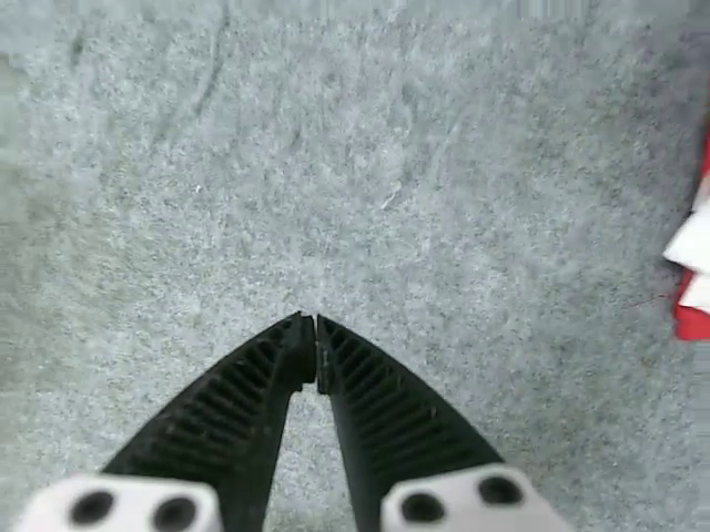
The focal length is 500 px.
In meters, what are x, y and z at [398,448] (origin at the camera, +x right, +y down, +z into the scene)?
(0.009, 0.033, 0.089)

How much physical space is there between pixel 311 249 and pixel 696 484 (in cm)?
23.2

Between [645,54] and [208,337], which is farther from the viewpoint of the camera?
[208,337]

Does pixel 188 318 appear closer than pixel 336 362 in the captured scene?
No

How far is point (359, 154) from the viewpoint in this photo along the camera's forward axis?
201 millimetres

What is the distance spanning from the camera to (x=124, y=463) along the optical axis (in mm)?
83

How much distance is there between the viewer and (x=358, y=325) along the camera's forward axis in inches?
9.15

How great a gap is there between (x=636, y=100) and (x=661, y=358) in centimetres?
11.8

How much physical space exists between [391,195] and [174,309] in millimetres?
113

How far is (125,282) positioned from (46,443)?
114 millimetres

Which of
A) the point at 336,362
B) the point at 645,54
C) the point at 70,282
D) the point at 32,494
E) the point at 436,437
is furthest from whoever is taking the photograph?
the point at 32,494

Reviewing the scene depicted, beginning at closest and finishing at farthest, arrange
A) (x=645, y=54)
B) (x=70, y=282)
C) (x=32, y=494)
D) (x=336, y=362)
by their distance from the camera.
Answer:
1. (x=336, y=362)
2. (x=645, y=54)
3. (x=70, y=282)
4. (x=32, y=494)

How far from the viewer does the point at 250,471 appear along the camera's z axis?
0.287ft

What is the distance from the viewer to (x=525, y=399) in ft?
0.800

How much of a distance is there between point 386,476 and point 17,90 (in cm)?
20.5

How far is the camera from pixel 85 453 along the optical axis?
272 millimetres

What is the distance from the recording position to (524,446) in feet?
0.839

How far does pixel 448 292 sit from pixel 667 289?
0.092 metres

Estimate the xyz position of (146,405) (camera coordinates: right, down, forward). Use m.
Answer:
(-0.103, 0.074, 0.258)

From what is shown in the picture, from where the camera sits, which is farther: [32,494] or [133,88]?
[32,494]

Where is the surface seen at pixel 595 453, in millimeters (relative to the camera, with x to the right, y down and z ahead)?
(124, 97, 254)

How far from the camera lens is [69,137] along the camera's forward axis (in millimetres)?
204

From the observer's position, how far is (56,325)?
0.240 metres
